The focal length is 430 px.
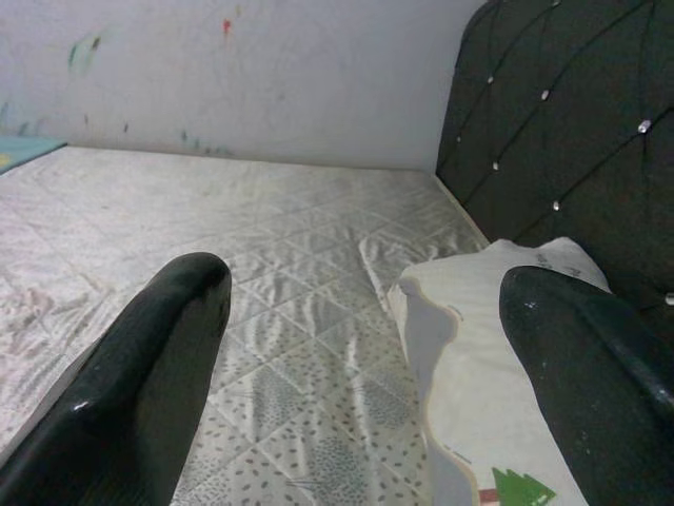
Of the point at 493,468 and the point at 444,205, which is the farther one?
the point at 444,205

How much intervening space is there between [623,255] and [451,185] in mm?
660

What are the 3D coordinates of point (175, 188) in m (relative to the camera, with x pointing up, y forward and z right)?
(0.164, 1.092, -0.435)

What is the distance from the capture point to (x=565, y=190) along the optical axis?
747 mm

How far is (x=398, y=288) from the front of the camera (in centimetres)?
67.9

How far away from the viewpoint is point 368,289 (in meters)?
0.792

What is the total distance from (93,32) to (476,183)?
1.129 meters

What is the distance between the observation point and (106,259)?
0.779m

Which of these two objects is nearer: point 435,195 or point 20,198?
point 20,198

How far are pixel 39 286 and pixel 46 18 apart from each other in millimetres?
895

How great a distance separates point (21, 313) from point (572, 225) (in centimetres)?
88.5

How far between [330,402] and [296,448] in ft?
0.264

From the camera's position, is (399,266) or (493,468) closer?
(493,468)

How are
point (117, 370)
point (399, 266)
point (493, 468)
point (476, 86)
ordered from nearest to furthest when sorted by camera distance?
point (117, 370)
point (493, 468)
point (399, 266)
point (476, 86)

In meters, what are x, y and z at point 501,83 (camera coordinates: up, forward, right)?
(0.384, 0.975, 0.358)

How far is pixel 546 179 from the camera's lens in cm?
79.7

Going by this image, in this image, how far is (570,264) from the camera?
624mm

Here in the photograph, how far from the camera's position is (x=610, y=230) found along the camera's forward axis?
64.3cm

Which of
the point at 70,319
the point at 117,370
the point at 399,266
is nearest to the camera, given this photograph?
the point at 117,370

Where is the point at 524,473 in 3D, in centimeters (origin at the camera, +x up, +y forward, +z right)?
(-18.3, 35.3, 14.9)

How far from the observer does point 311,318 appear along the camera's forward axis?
2.290 feet

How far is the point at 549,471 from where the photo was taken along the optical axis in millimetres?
347

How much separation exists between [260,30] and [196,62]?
0.210m
